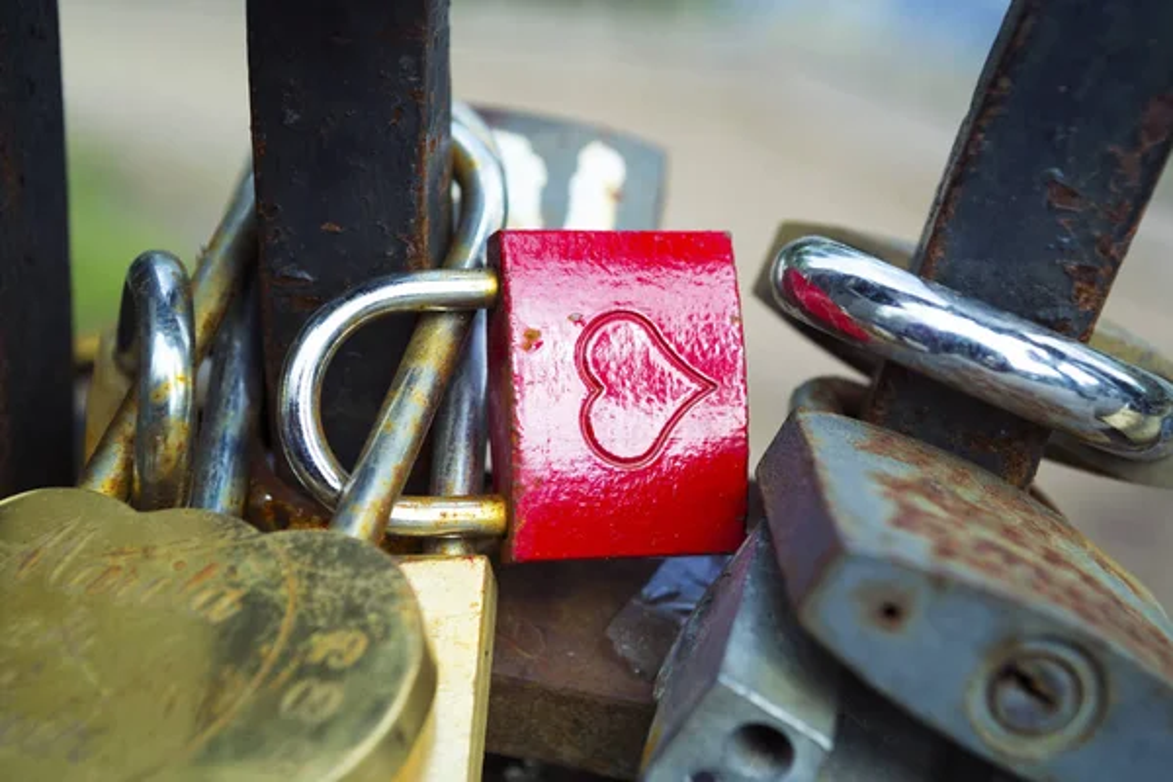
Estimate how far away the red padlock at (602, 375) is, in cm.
16.3
